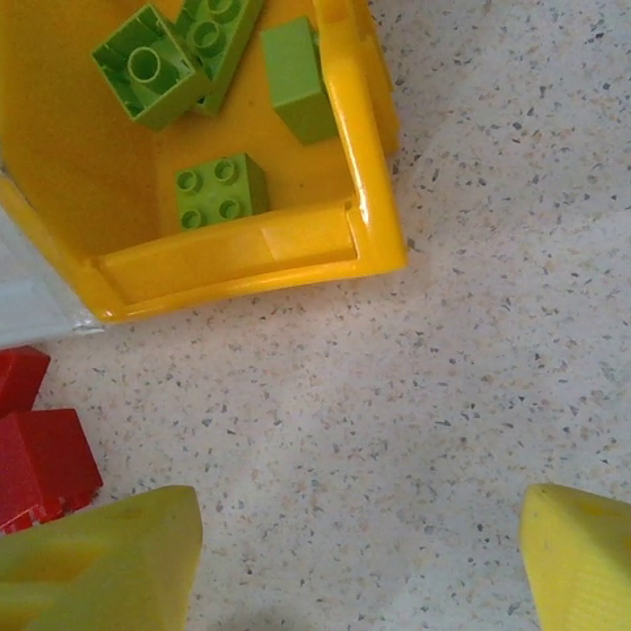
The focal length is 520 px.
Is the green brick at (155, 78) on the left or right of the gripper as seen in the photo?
left

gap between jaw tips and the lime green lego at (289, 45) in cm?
~16.2 centimetres

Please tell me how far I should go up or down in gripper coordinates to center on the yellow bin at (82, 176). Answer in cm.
3.7 centimetres up

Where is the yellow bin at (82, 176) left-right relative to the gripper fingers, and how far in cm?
9.9 centimetres left

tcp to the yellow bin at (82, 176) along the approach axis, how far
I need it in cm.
~12.0 centimetres

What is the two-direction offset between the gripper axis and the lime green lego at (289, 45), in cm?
2.4 centimetres left, then 8.0 centimetres up

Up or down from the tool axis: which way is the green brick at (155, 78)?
up

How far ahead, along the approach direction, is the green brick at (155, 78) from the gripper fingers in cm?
~14.8 centimetres

